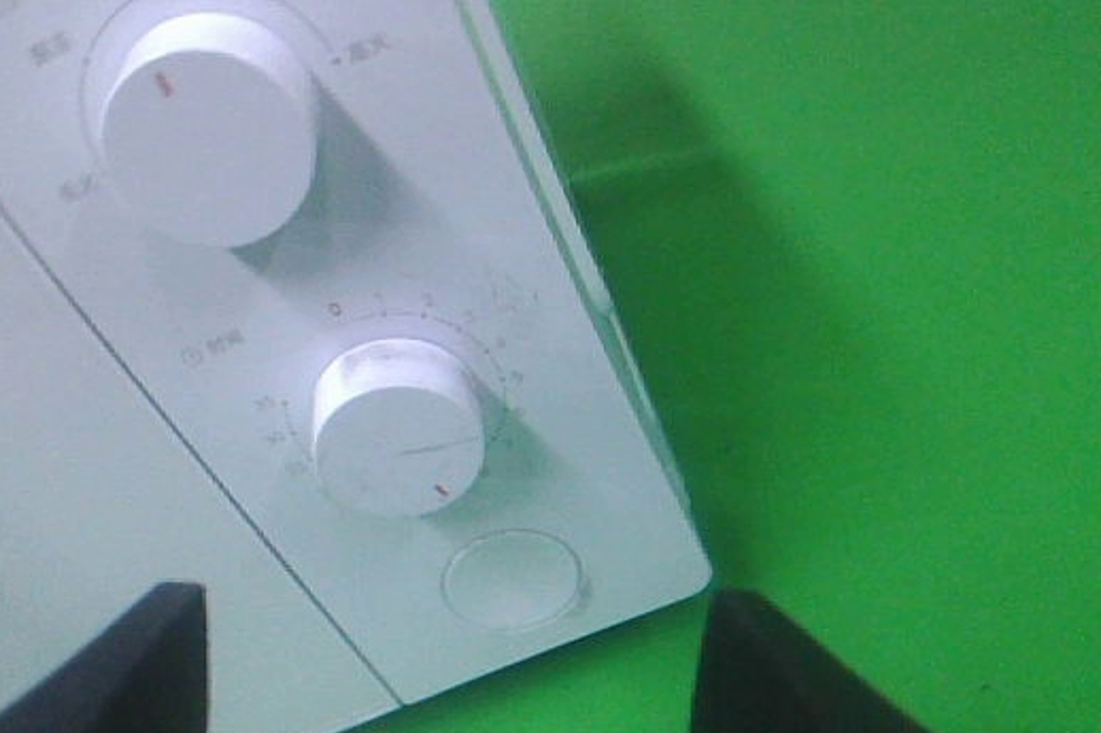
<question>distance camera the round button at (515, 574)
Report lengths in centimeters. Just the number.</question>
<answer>26.2</answer>
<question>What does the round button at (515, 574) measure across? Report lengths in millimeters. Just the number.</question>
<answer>34</answer>
